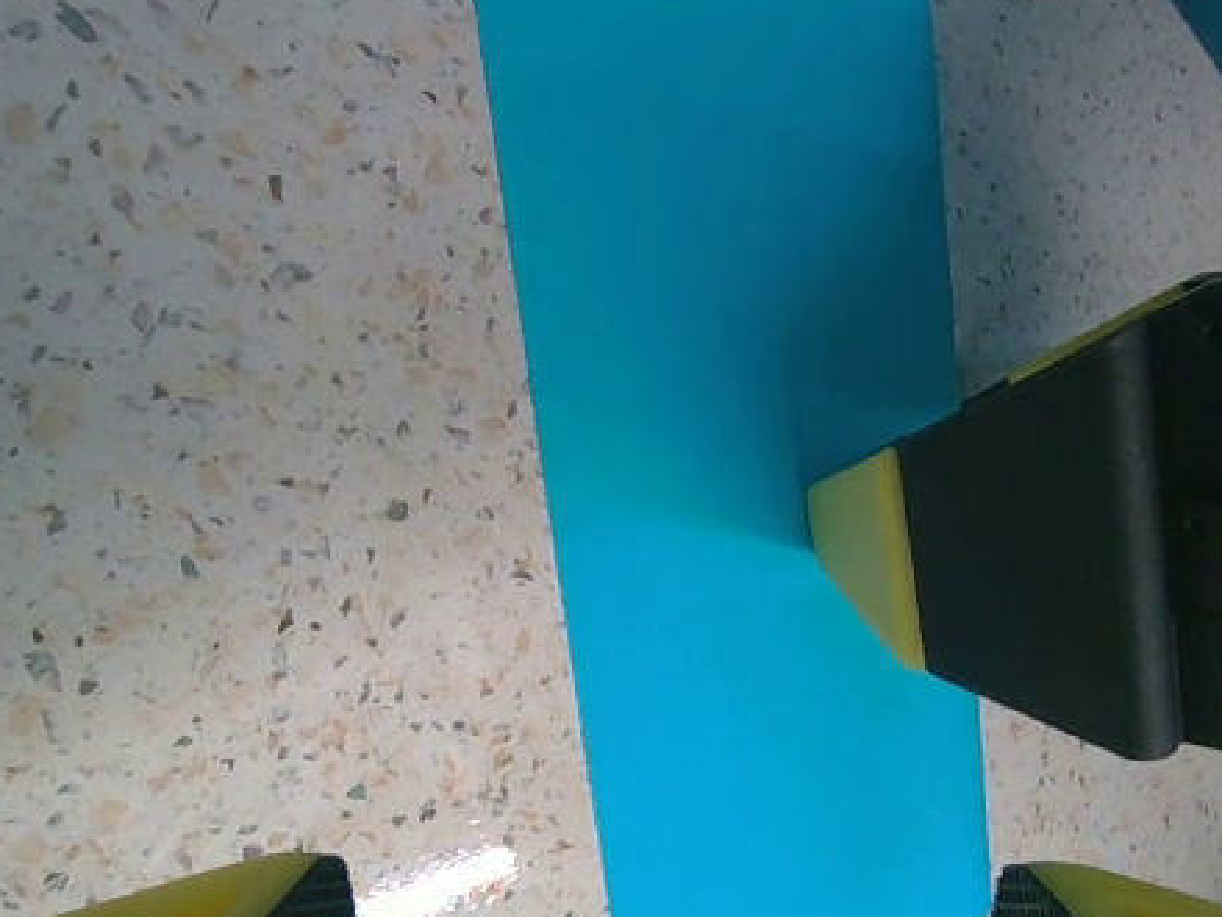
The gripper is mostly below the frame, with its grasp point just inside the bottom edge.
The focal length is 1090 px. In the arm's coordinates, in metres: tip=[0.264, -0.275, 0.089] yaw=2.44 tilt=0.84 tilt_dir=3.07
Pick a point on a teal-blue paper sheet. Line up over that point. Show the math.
Teal-blue paper sheet: at (717, 131)
Where the gripper would land: (299, 747)
Error right in the image: about 0.074 m
Error up in the image: about 0.100 m
Image right, in the arm's axes = (cos(yaw), sin(yaw)) = (cos(2.44), sin(2.44)) = (-0.764, 0.645)
Image up, in the arm's axes = (-sin(yaw), cos(yaw)) = (-0.645, -0.764)
Move = error right * image right + error up * image up = 0.074 * (-0.764, 0.645) + 0.100 * (-0.645, -0.764) = (-0.121, -0.029) m
Goal = tip + move = (0.264, -0.275) + (-0.121, -0.029) = (0.143, -0.304) m
Distance to move = sqrt((-0.121)^2 + (-0.029)^2) = 0.124 m
Lined up before the move (within 0.02 m)? 0.124 >= 0.02, so no
